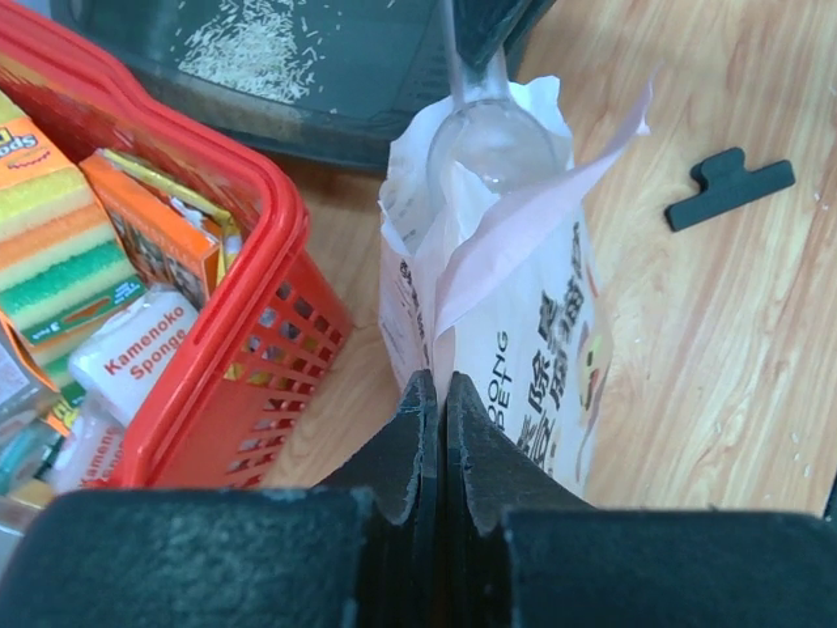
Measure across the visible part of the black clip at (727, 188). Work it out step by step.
True span ~ 4.2 cm
Endpoints: (714, 156), (735, 207)
Apparent span = sqrt((735 - 714)**2 + (207 - 156)**2) = 55 px
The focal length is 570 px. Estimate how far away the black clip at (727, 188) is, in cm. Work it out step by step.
Depth = focal length * true span / apparent span = 570 * 4.2 / 55 = 43.5 cm
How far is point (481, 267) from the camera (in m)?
0.170
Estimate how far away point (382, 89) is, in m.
0.484
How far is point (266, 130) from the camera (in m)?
0.408
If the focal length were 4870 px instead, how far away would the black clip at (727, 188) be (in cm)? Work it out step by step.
Depth = focal length * true span / apparent span = 4870 * 4.2 / 55 = 371.9 cm
